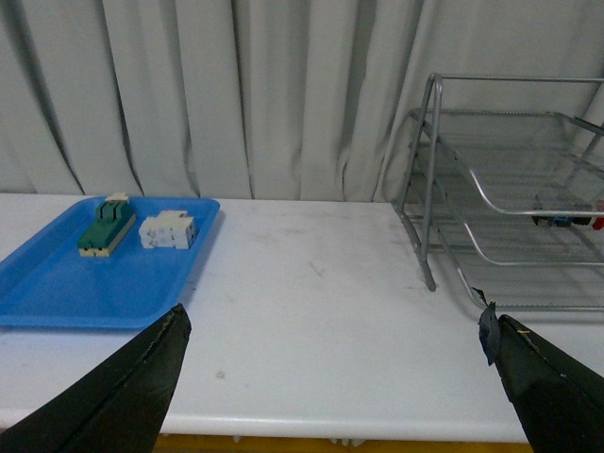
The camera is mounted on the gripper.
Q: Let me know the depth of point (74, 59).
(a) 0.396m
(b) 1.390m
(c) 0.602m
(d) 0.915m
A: c
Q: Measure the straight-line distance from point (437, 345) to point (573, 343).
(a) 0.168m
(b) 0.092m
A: a
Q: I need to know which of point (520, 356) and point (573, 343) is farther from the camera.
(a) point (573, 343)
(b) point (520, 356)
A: a
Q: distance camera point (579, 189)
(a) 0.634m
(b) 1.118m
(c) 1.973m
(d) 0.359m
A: a
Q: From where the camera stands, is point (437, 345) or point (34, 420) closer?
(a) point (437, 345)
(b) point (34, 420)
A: b
